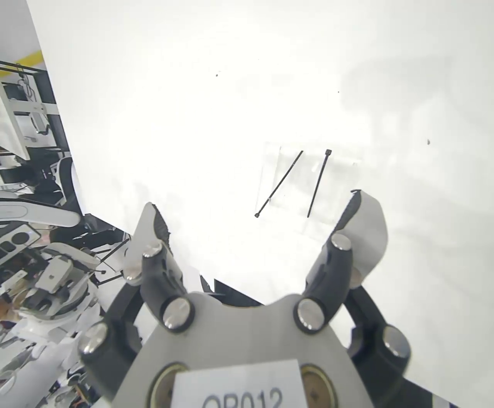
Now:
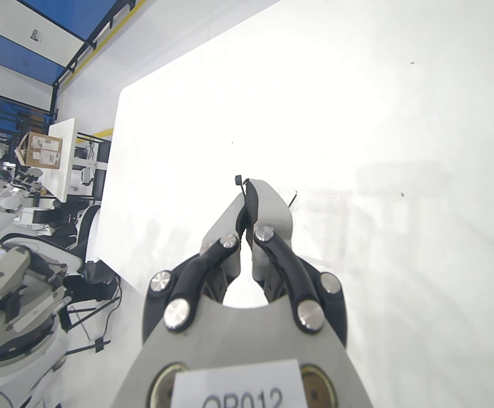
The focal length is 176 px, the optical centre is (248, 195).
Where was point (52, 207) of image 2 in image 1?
[18, 164]
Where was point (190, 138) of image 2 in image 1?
[154, 72]
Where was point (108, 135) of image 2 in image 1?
[39, 62]
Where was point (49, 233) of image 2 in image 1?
[30, 191]
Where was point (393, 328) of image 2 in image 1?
[386, 268]
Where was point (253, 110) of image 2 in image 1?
[238, 22]
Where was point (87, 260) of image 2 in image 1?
[84, 213]
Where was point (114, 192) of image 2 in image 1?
[81, 150]
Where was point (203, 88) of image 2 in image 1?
out of view
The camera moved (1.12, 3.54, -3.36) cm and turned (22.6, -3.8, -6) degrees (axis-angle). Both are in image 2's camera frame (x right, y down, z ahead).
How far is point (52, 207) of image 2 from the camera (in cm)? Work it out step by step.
Same point in image 1: (18, 164)
Lens distortion: too large to triangulate
Depth ≈ 189.9 cm
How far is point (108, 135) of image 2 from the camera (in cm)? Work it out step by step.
Same point in image 1: (39, 62)
Lens distortion: too large to triangulate
Depth ≈ 220.8 cm
